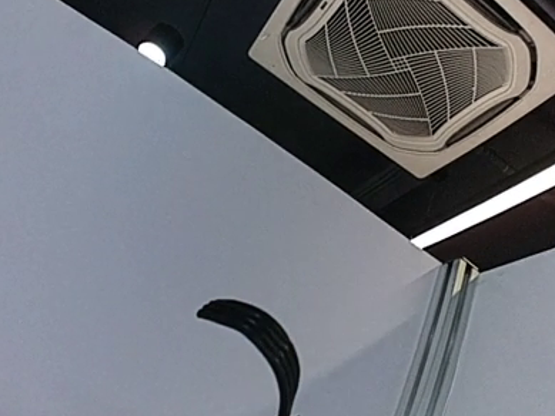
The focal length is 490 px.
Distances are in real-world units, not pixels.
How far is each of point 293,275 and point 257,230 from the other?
1.91 inches

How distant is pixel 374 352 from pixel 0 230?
1.068 feet

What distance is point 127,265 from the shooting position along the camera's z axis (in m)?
0.348

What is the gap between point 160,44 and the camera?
6.623 feet

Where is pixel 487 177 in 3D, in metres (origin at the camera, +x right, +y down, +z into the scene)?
(1.038, -0.148, 2.256)

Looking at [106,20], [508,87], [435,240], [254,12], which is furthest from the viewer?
[106,20]

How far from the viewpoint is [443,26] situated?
1.414m

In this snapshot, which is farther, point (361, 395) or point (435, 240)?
point (435, 240)

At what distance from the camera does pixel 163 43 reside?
2.024 meters

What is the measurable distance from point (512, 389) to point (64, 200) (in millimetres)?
381

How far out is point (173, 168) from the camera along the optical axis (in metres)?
0.389

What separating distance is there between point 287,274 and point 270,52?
1571 millimetres

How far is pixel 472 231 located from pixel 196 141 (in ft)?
8.038

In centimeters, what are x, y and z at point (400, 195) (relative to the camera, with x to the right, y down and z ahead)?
(74.2, -7.2, 288.2)

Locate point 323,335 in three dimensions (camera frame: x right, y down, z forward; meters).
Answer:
(0.038, 0.108, 0.401)

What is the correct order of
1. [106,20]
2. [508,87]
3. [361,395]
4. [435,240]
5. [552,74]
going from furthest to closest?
[106,20] > [435,240] > [508,87] > [552,74] > [361,395]

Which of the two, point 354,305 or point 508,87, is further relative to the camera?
point 508,87

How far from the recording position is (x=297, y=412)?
0.368m

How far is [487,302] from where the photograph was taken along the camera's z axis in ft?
1.425

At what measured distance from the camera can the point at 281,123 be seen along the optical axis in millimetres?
3199

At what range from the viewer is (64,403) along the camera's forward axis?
0.969ft

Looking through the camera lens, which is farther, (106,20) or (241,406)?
(106,20)

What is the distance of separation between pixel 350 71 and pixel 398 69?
18.9cm
